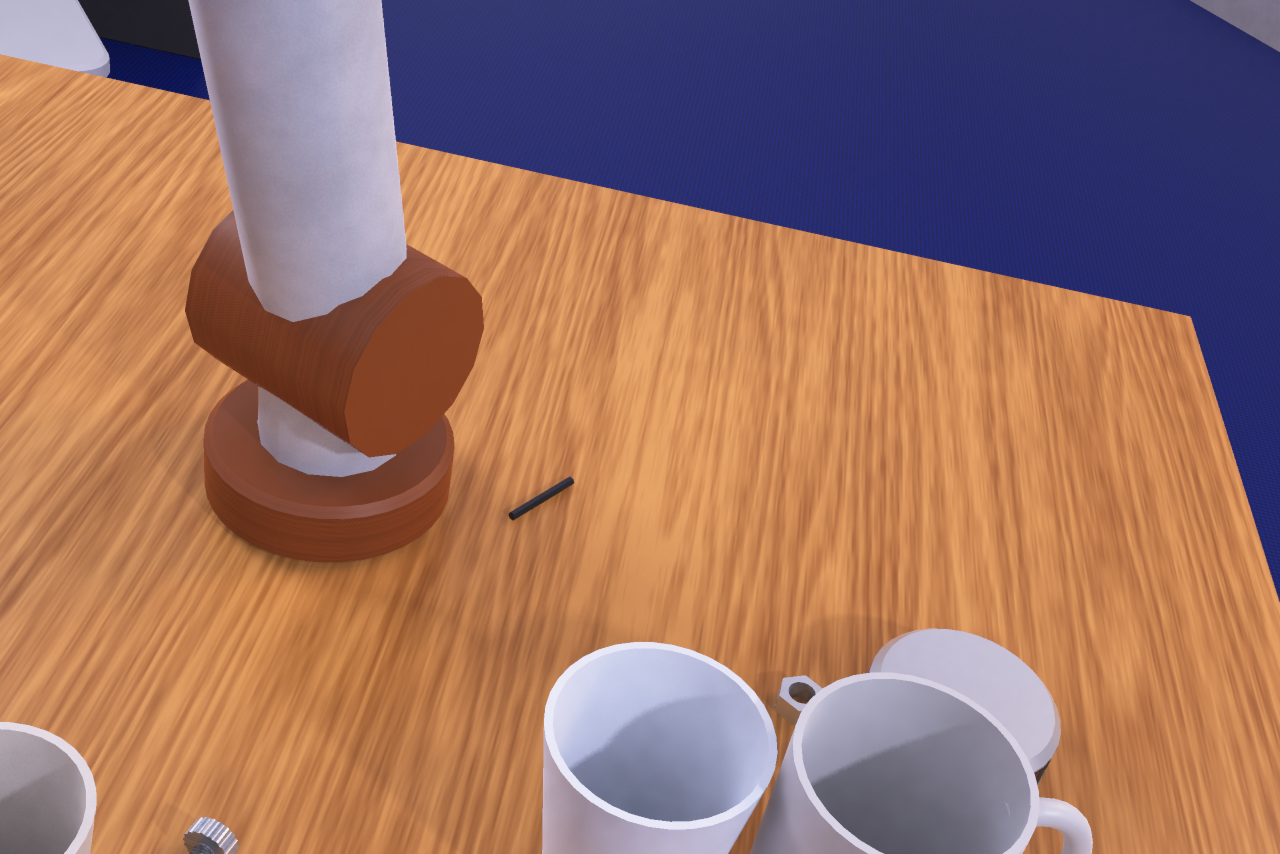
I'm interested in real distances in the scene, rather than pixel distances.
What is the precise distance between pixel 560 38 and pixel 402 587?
107.95 inches

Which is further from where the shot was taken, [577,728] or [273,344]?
[273,344]

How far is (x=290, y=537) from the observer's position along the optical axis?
657 millimetres

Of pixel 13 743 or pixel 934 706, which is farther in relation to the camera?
pixel 934 706

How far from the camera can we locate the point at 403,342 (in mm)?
616

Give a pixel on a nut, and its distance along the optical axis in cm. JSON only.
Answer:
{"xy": [797, 690], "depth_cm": 65.3}

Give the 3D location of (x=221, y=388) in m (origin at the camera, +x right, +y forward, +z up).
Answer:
(-0.219, 0.757, 0.020)

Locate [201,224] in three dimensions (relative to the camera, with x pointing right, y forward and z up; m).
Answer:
(-0.264, 0.874, 0.122)

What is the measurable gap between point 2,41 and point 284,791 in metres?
1.552

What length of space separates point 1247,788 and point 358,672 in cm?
40.3

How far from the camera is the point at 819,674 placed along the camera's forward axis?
2.195 feet

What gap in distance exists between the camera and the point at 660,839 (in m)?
0.469

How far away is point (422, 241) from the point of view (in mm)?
901

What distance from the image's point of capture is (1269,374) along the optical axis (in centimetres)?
262.0

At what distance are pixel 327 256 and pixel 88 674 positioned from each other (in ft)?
0.655

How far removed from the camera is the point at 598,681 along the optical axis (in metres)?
0.524

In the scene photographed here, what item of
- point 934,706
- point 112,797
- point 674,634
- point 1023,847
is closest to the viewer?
point 1023,847

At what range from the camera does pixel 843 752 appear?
21.19 inches
